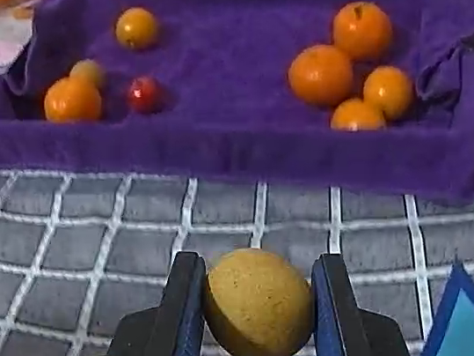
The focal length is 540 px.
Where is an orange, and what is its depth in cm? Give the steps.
Pixel: (318, 75)
Edge pixels: (288, 76), (353, 76)
Span in the image = 353 - 288 = 65 px
Physical span ≈ 4.2 cm
Distance from the camera = focal length * physical span / span in the image = 540 * 4.2 / 65 = 34.9 cm
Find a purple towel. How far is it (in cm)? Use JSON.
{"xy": [236, 78], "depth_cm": 39.0}
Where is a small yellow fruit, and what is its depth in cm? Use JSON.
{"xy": [259, 313], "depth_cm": 10.1}
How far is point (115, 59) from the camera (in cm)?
42.7
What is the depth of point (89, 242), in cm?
29.5
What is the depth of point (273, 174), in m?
0.311
